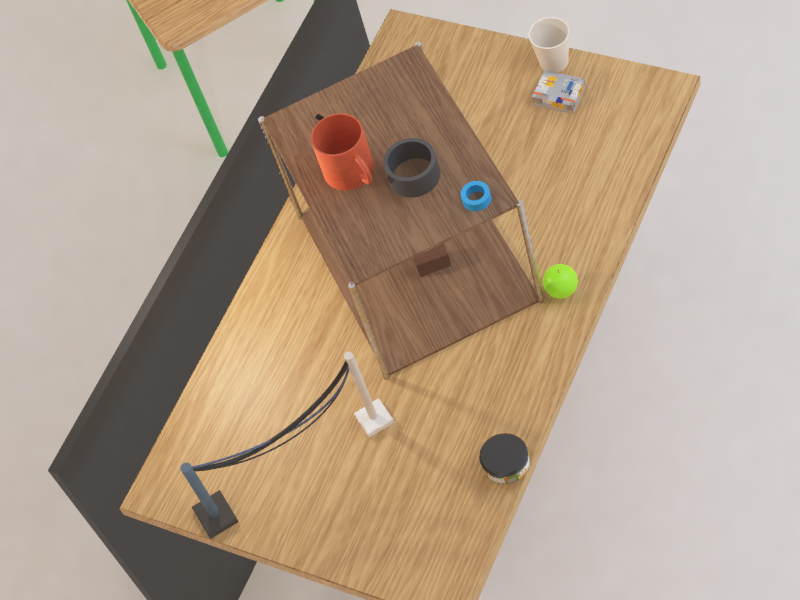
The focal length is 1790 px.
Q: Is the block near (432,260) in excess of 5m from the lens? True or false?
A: False
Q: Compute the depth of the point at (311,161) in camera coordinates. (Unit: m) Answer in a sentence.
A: Its depth is about 3.16m.
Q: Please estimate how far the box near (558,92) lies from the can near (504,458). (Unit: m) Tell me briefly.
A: Best guess: 0.81m.
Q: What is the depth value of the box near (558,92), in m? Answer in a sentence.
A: The box near (558,92) sits about 3.50m away.
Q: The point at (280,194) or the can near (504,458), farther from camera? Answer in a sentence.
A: It would be the point at (280,194).
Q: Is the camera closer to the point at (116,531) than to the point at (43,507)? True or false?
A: True
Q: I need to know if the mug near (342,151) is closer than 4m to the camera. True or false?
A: True
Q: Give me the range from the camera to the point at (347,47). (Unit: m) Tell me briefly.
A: About 3.80m from the camera.
